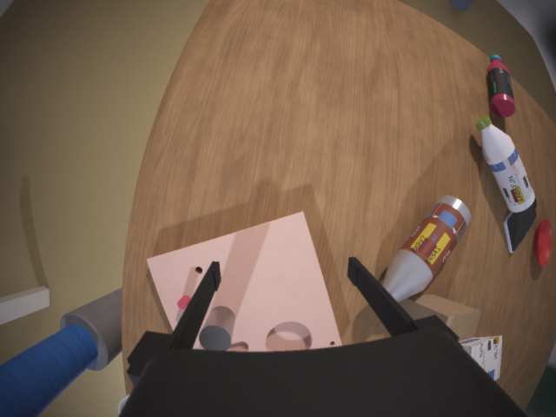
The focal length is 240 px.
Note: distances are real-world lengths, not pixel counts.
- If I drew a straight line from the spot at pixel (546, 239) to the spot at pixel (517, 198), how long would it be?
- 28 cm
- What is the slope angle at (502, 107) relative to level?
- 90°
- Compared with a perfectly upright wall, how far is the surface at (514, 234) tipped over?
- 90°
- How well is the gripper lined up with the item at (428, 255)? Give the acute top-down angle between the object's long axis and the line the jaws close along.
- 40°
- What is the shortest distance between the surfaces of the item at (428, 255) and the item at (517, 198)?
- 15 cm
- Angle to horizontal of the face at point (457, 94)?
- 0°
